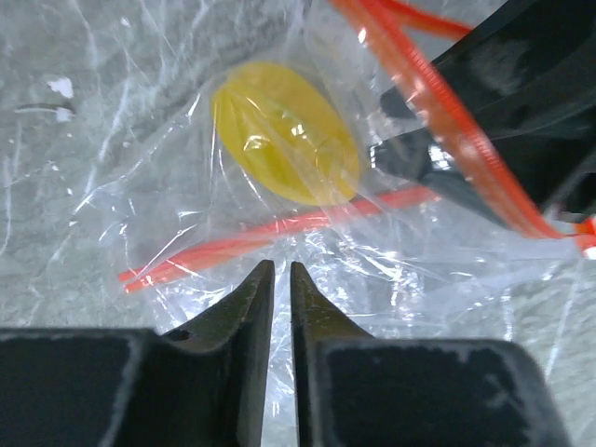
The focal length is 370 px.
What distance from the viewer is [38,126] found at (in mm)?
217

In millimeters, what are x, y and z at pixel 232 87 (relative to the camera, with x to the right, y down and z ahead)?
(-39, -84, 221)

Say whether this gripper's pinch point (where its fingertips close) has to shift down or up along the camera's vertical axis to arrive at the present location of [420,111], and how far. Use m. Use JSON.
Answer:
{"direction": "up", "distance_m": 0.062}

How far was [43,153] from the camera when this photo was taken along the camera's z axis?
0.724 feet

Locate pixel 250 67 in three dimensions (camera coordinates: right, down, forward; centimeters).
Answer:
(-2.8, -9.8, 22.3)

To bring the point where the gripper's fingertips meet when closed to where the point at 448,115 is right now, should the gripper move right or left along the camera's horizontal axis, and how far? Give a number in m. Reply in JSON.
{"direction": "right", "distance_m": 0.053}

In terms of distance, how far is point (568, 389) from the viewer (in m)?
0.314

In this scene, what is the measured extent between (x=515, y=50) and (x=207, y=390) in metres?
0.170

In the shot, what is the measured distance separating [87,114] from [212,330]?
0.198 metres

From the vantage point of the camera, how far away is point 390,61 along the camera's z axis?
5.09 inches

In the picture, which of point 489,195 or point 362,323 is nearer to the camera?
point 489,195

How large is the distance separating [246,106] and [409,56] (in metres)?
0.120

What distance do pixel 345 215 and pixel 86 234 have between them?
0.563 feet

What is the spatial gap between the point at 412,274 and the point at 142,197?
0.642ft

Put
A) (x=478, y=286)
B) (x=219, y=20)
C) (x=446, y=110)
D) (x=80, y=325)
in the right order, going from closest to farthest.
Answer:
(x=446, y=110), (x=219, y=20), (x=80, y=325), (x=478, y=286)

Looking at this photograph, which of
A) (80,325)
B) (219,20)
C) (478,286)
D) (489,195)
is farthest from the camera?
(478,286)

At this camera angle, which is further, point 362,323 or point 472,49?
point 362,323

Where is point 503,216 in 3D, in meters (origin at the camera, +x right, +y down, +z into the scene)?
(0.089, -0.004, 0.156)

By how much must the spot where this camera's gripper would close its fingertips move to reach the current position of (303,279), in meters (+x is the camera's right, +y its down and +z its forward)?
(0.001, -0.001, -0.027)

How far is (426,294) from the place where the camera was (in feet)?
0.903

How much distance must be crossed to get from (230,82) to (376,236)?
0.141 meters

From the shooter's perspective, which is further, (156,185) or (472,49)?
(156,185)

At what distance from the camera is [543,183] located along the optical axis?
0.144 m

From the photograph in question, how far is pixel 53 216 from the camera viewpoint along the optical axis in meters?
0.230

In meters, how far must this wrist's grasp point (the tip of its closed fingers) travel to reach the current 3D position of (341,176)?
0.112

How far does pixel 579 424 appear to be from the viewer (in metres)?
0.324

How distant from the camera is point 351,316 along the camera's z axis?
27.2 centimetres
